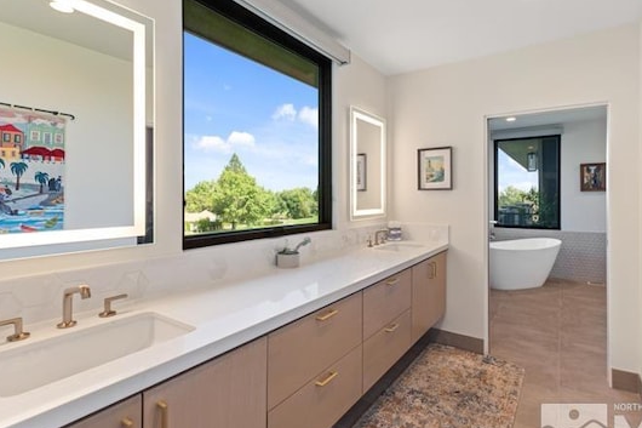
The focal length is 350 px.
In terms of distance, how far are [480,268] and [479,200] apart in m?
0.57

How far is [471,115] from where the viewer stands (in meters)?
2.87

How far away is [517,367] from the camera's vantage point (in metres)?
2.60

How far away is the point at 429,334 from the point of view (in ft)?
10.3

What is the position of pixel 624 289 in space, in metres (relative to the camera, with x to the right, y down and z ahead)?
(2.04, 0.50, 2.28)

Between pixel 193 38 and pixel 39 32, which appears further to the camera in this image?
pixel 193 38

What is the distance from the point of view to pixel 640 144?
2167 mm

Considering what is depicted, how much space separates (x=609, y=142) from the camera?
2.32 meters

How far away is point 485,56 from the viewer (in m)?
2.78

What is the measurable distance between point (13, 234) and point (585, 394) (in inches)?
122

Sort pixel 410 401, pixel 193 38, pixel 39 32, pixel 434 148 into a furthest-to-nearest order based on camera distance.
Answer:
pixel 434 148 > pixel 410 401 > pixel 193 38 > pixel 39 32

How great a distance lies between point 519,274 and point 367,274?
3599 mm

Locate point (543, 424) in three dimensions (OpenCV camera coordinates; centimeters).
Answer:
(125, 118, 196)

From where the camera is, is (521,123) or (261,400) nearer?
(261,400)

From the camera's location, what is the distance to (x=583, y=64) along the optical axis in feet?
7.84

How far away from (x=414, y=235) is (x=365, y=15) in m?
1.88

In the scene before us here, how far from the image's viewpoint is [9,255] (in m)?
1.21

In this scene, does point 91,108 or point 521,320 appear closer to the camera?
point 91,108

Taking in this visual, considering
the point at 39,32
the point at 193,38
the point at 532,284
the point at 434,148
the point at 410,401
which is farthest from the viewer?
the point at 532,284

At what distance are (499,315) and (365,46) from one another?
3022 mm

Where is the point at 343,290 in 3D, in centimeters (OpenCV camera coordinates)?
(11, 35, 167)

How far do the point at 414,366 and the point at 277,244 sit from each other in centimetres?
146

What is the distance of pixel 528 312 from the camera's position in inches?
148
